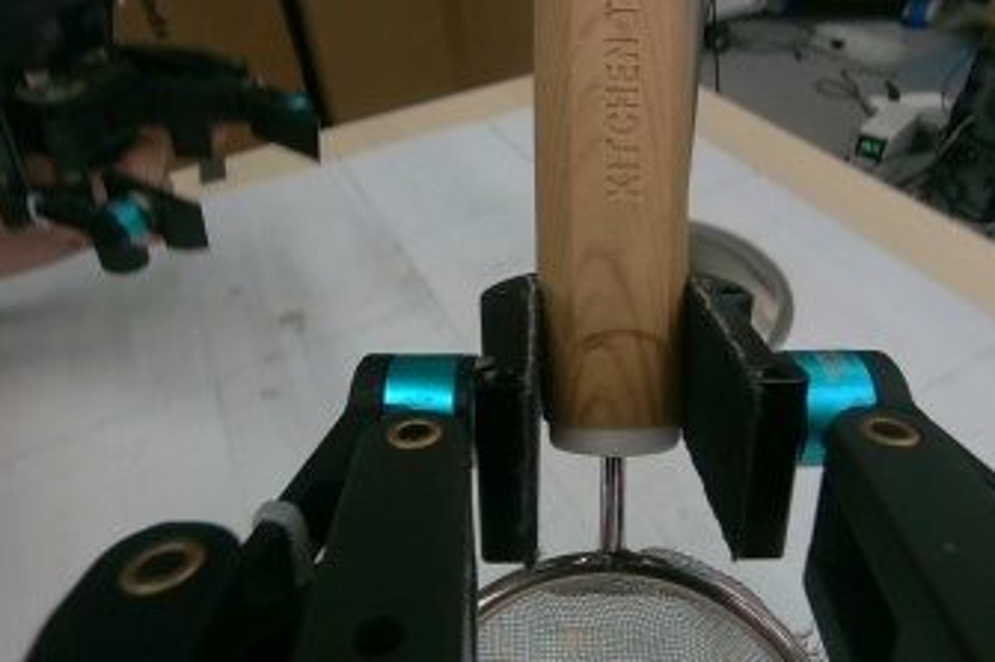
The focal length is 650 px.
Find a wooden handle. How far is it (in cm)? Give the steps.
Location: (616, 13)
Opposite edges: (539, 203), (684, 203)
Size in pixels = 684 - 539 = 145 px
Actual size ≈ 2.2 cm
Depth = focal length * actual size / size in pixels = 650 * 2.2 / 145 = 9.9 cm
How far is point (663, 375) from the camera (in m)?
0.10
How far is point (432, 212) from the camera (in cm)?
45.8
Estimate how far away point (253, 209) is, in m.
0.47
